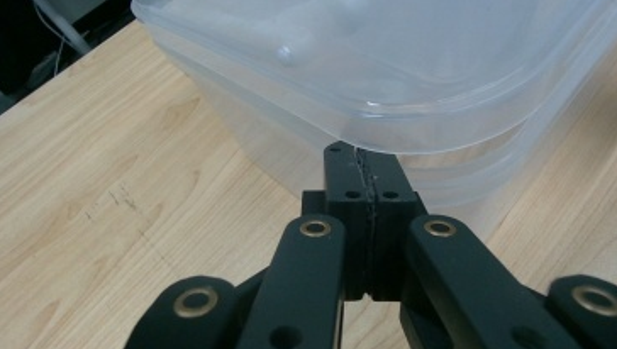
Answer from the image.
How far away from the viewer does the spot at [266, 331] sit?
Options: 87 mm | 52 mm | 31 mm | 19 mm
52 mm
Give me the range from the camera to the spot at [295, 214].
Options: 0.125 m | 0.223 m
0.223 m
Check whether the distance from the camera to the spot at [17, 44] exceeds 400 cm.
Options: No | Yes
No
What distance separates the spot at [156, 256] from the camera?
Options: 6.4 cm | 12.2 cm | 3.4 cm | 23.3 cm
23.3 cm
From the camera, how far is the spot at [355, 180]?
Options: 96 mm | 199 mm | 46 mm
96 mm
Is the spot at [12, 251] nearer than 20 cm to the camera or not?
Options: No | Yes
No
